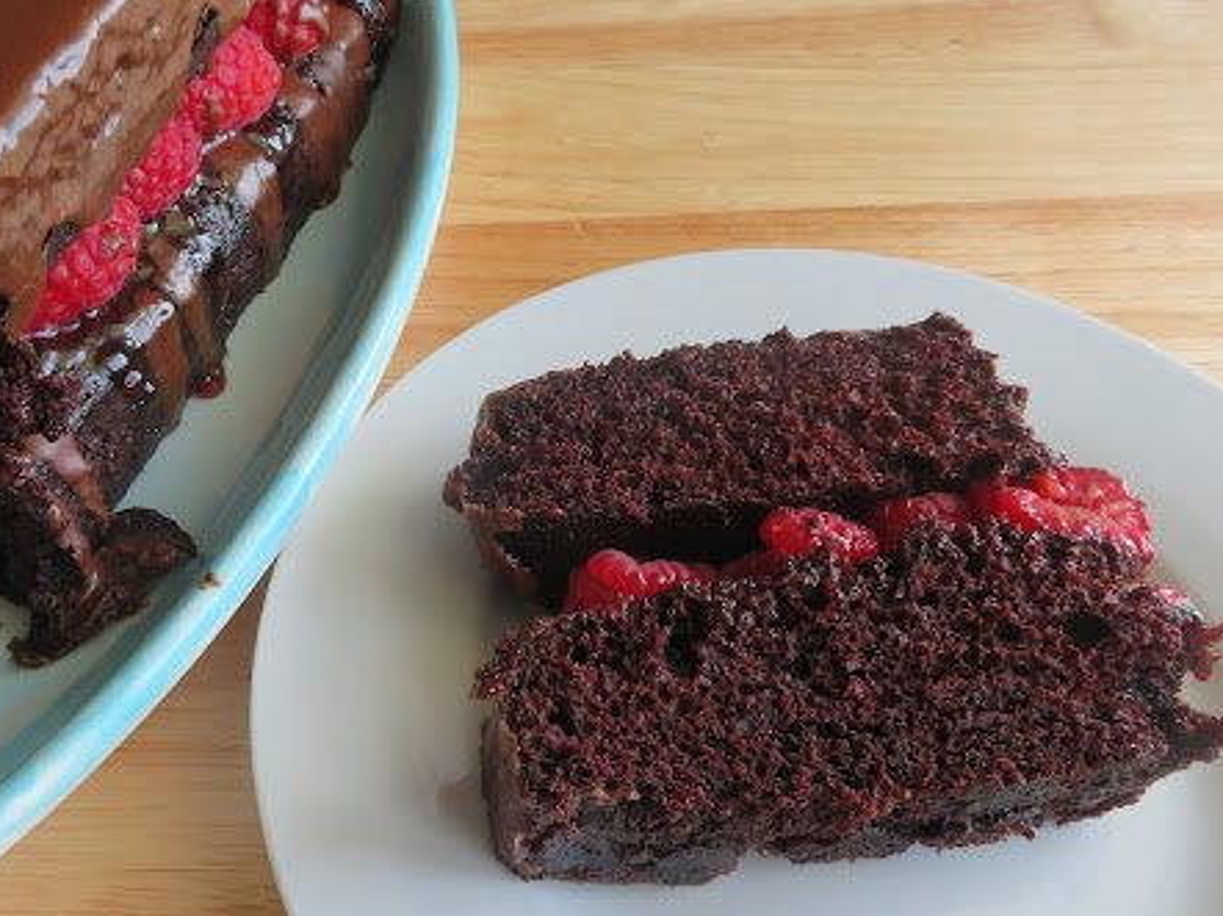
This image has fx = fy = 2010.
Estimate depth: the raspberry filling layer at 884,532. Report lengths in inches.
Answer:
13.4 in
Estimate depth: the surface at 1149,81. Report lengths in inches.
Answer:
17.4 in
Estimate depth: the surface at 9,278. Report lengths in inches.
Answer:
12.3 in
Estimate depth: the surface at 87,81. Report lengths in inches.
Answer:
12.5 in
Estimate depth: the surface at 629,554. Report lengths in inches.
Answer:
13.6 in
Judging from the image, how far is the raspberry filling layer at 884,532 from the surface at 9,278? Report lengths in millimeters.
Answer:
152 mm
